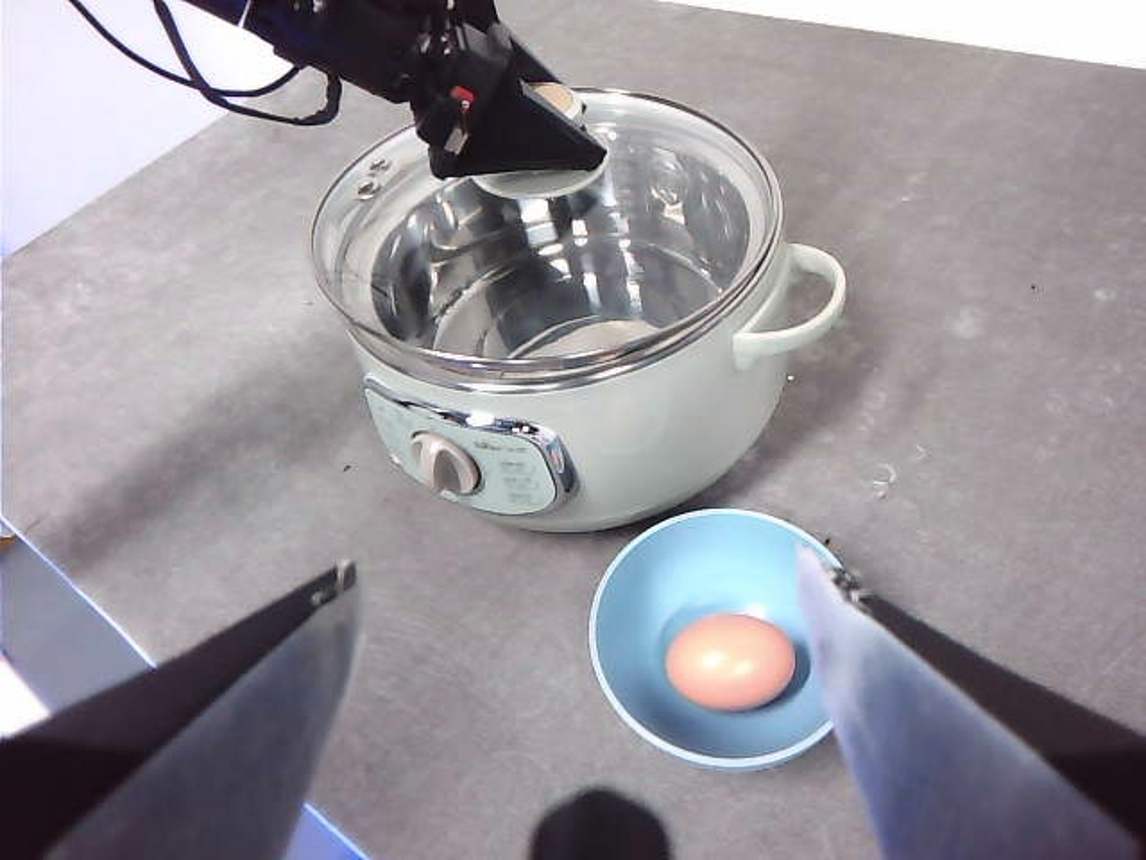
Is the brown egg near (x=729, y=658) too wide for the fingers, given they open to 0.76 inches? Yes.
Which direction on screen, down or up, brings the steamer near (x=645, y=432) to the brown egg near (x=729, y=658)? Down.
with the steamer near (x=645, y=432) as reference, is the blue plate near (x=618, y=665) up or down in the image Down.
